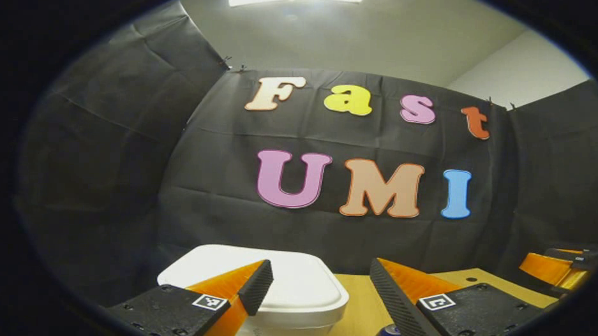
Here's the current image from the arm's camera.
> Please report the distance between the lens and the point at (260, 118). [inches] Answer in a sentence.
The camera sees the point at (260, 118) at a depth of 39.5 in.
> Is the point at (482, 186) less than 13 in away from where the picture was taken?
no
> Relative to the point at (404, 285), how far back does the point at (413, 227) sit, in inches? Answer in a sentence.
Taking the point at (404, 285) as the reference, the point at (413, 227) is farther away by 26.4 in.
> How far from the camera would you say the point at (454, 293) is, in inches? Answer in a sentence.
Along the camera's viewing axis, the point at (454, 293) is 2.2 in out.
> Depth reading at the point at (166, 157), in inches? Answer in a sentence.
The distance from the camera to the point at (166, 157) is 35.3 in.
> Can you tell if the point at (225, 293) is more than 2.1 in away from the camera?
yes
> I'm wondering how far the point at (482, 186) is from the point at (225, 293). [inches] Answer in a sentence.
The straight-line distance between the point at (225, 293) and the point at (482, 186) is 42.5 in.
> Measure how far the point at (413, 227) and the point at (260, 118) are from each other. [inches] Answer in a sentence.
The Euclidean distance from the point at (413, 227) to the point at (260, 118) measures 37.9 in.
